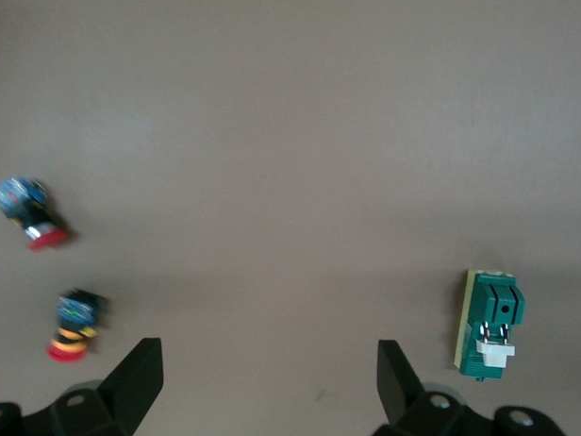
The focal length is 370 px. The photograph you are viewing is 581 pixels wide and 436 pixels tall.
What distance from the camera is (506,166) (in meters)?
0.419

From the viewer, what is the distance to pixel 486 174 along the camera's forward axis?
419 mm

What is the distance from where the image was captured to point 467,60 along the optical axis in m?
0.404

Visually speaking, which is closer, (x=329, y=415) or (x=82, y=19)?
(x=82, y=19)

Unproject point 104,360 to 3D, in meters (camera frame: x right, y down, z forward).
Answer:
(-0.228, 0.174, 0.442)

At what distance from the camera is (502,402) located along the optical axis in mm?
454

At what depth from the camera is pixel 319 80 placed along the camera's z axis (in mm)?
405

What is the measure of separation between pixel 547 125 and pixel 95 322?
0.570 meters

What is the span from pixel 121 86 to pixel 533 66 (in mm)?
459

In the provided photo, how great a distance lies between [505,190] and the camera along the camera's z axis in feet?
1.384

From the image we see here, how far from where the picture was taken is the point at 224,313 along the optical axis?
17.18 inches

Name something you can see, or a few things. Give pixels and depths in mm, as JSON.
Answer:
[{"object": "load switch", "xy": [492, 324], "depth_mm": 397}]

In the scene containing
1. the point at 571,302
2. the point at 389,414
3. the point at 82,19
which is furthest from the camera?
the point at 571,302

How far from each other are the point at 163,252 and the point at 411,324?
309 mm

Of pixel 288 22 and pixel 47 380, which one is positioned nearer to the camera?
pixel 288 22

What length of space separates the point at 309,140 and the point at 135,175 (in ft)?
0.663

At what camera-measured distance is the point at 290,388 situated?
0.448m

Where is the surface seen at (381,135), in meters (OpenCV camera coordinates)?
(0.103, -0.093, 0.413)
